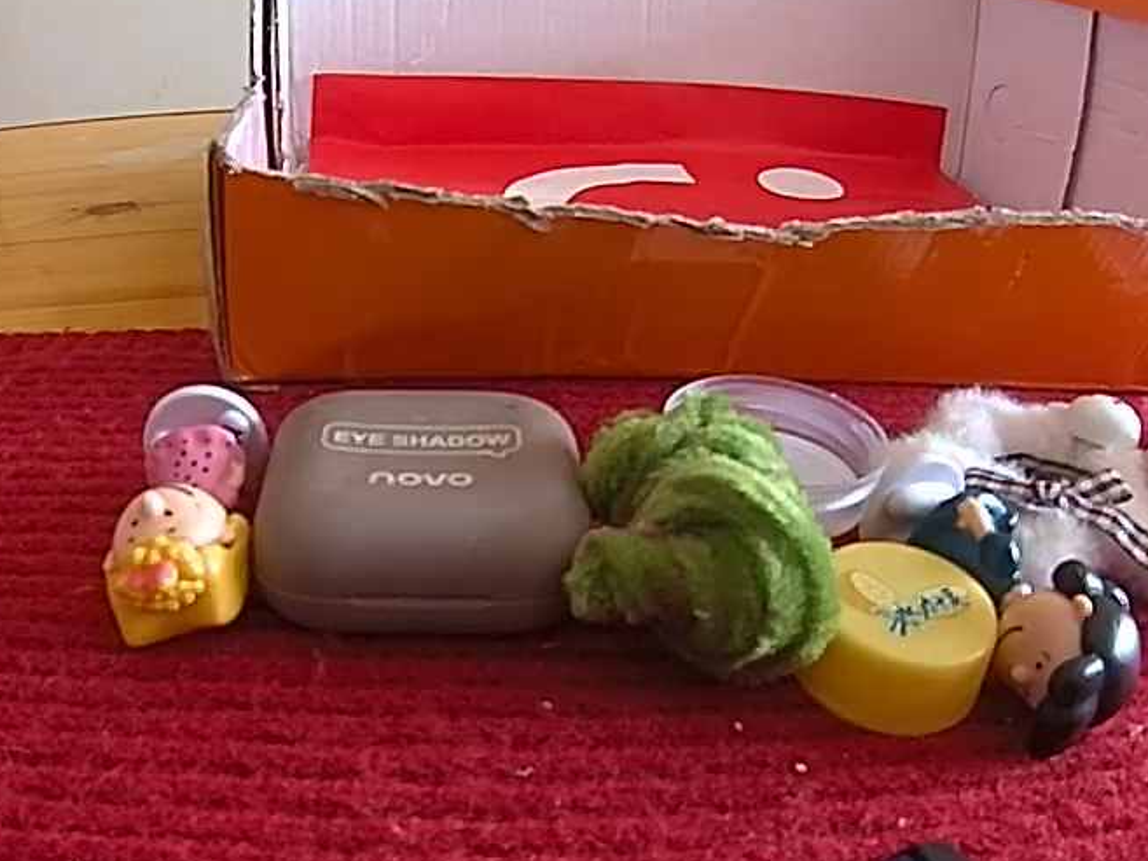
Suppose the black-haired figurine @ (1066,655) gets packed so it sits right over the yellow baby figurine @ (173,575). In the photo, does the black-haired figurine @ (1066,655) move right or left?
Left.
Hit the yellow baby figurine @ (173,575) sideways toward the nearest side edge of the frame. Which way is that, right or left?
Left.
